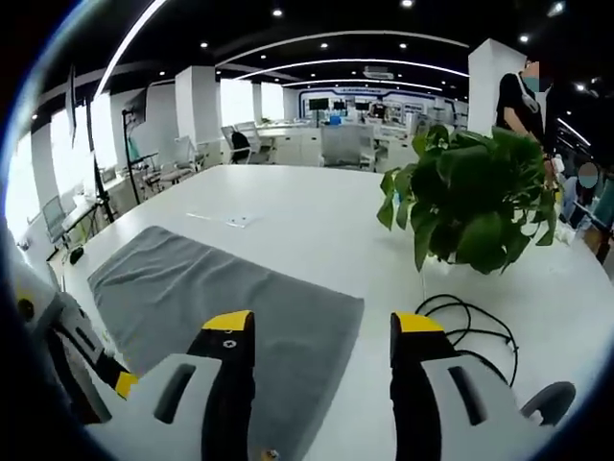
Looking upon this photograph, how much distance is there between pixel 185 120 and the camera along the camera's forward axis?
3.388m

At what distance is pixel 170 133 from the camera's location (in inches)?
143.25

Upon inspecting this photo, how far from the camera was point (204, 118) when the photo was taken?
11.792 feet

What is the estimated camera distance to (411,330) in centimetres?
8.1

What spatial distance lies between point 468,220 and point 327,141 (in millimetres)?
2250

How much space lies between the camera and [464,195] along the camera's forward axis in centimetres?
21.5

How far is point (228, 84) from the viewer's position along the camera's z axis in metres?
4.456

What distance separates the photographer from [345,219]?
55.1cm

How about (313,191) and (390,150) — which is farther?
(390,150)

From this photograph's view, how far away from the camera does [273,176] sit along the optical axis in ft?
2.972

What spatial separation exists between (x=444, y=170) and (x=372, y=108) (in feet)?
18.720

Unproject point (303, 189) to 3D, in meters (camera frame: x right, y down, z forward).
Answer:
(-0.053, -0.129, 0.747)

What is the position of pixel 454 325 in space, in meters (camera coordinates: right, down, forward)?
(0.225, 0.166, 0.250)

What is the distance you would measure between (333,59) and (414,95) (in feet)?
9.445

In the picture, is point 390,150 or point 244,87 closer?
point 390,150

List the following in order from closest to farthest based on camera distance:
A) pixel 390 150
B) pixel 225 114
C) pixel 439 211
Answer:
pixel 439 211, pixel 390 150, pixel 225 114

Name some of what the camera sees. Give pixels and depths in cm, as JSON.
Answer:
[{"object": "grey towel", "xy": [225, 297], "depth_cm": 32.0}, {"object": "white table", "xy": [317, 216], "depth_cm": 57.0}]

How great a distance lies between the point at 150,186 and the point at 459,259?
142.20 inches
